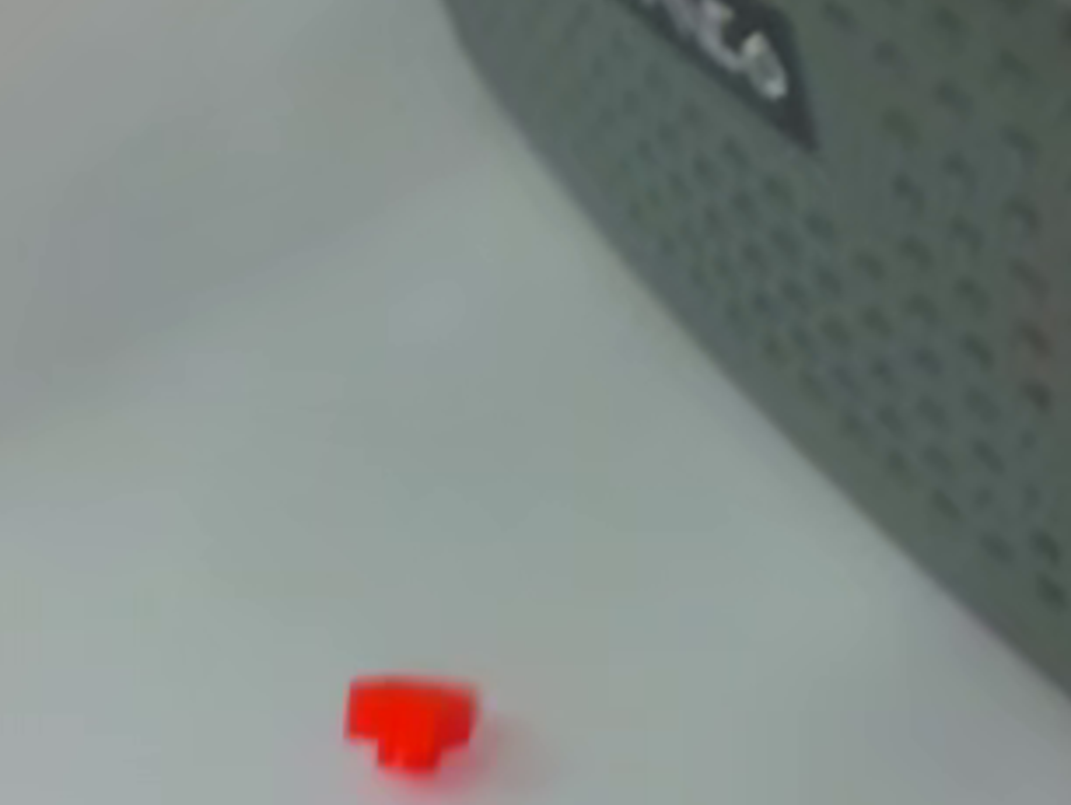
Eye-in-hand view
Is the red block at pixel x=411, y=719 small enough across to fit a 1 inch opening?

yep

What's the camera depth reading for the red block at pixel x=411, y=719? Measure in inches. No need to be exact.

13 inches

